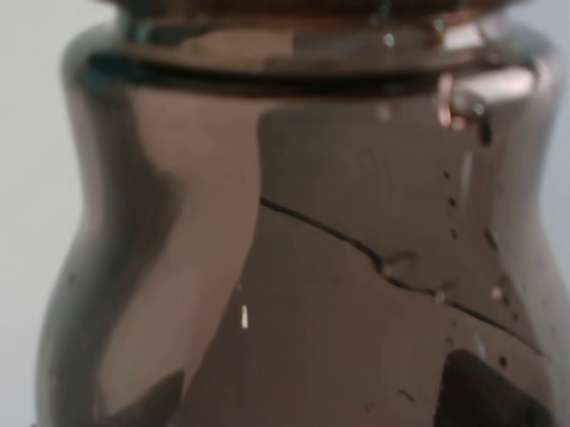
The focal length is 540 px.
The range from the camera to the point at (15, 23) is 23.5 cm.
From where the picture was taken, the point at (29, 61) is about 25.0 cm away.
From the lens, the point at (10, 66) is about 24.3 cm away.
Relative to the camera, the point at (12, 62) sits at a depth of 24.3 cm.
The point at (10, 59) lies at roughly 24.1 cm from the camera.
